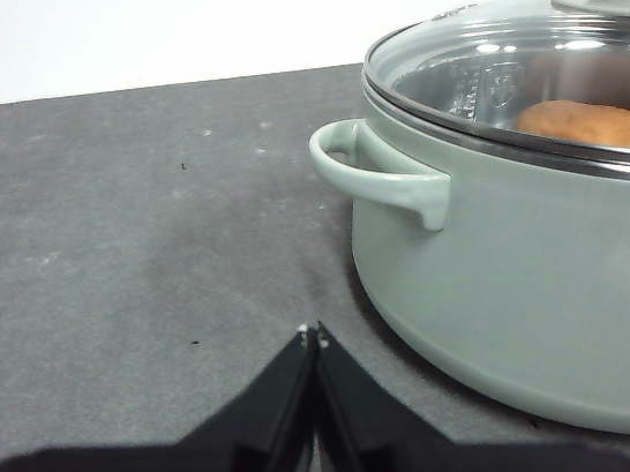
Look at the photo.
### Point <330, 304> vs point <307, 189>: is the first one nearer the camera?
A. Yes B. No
A. Yes

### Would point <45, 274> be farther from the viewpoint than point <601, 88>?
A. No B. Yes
B. Yes

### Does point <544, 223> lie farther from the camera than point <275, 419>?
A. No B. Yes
B. Yes

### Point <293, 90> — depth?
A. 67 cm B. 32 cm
A. 67 cm

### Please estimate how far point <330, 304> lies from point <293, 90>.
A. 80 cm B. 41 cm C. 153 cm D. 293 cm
B. 41 cm

